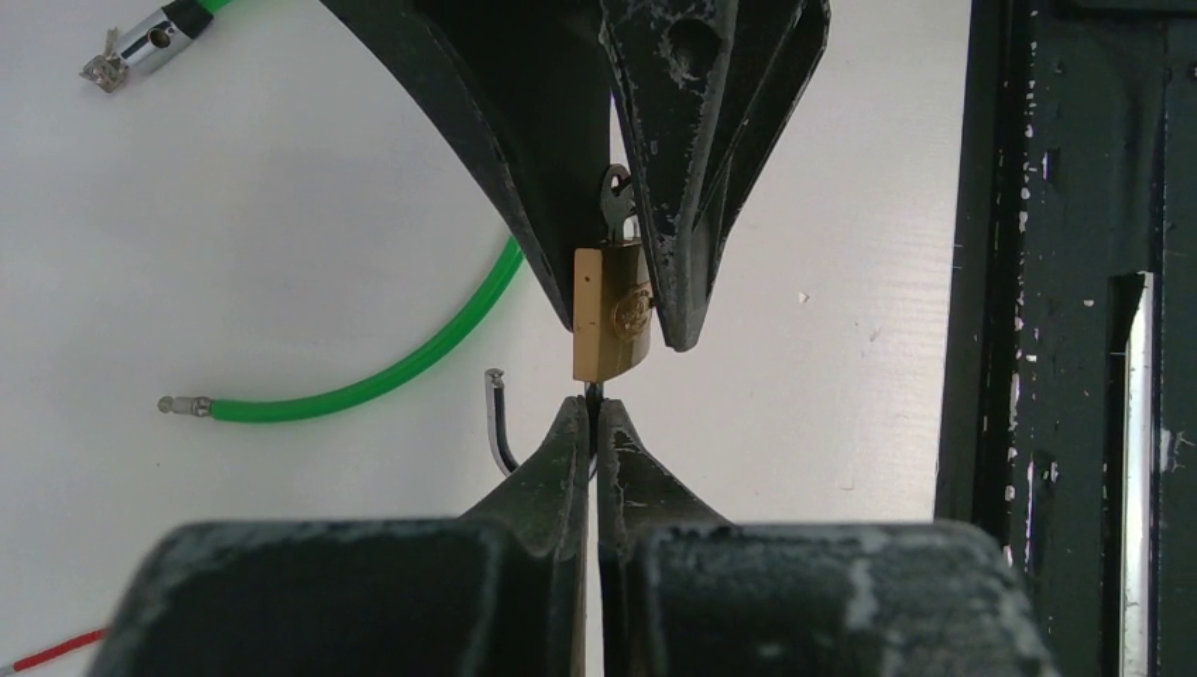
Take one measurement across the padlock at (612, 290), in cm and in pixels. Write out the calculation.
True size ≈ 3.2 cm
Edges: (612, 243), (612, 377)
Size in the image = 377 − 243 = 134 px
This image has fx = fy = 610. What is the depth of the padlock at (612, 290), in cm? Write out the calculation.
Depth = focal length × true size / size in the image = 610 × 3.2 / 134 = 14.6 cm
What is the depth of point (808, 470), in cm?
29.6
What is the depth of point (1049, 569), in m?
0.273
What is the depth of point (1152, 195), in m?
0.292
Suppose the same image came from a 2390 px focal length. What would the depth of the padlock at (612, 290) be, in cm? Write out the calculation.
Depth = focal length × true size / size in the image = 2390 × 3.2 / 134 = 57.1 cm
